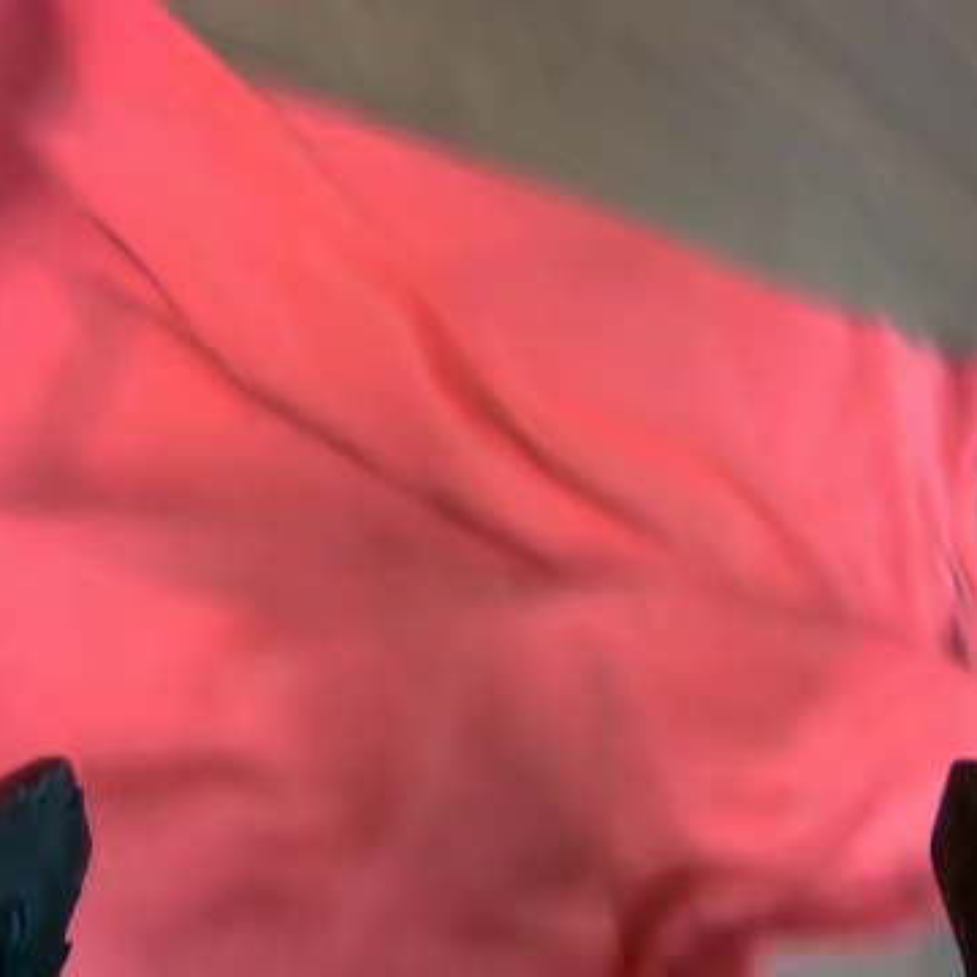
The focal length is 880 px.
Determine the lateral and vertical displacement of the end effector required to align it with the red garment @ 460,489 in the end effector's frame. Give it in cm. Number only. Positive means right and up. -1.5, -3.4
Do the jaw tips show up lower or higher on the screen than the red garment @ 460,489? lower
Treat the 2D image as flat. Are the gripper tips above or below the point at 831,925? above
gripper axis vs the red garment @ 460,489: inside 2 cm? no
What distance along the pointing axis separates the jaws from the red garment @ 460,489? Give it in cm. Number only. 14.7
